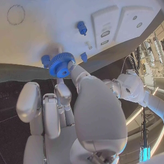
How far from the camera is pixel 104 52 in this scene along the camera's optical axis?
0.260 meters

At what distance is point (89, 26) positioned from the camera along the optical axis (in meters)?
0.107

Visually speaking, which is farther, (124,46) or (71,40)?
(124,46)

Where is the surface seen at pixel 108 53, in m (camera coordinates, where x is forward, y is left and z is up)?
(0.291, -0.133, 0.117)

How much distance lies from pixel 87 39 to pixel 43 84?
62.5 centimetres

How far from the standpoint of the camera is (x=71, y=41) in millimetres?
130

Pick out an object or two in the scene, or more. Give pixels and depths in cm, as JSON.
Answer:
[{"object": "small blue peg", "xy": [46, 61], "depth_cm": 12.3}]

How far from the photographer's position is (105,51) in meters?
0.249

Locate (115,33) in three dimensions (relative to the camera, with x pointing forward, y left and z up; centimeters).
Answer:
(14.5, -9.8, 11.3)

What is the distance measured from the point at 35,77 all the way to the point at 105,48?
28.5cm

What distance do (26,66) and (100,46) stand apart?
0.222 m

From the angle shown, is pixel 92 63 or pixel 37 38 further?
pixel 92 63

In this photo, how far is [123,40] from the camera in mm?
194

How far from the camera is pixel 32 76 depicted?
0.170 meters

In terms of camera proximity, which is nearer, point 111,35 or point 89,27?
point 89,27

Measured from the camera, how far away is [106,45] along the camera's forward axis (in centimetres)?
18.7

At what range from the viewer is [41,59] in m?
0.122

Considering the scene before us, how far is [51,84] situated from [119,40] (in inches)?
28.09
